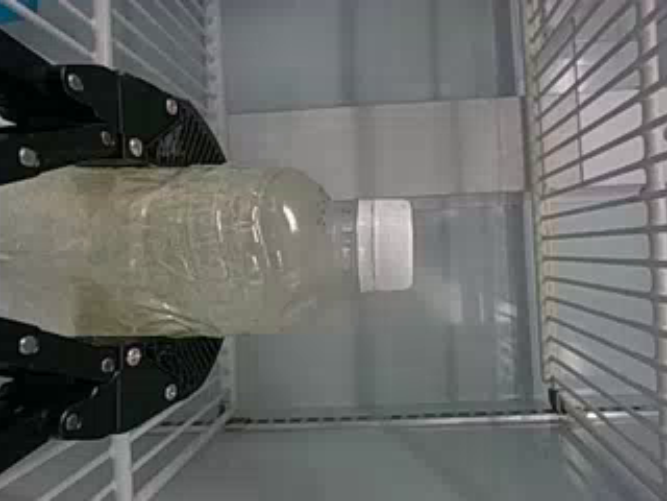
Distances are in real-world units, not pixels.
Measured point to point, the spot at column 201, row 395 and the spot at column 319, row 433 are one hundred eleven millimetres apart.
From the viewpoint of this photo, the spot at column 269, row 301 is one hundred forty-two millimetres away.
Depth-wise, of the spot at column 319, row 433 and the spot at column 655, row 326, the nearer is the spot at column 655, row 326.
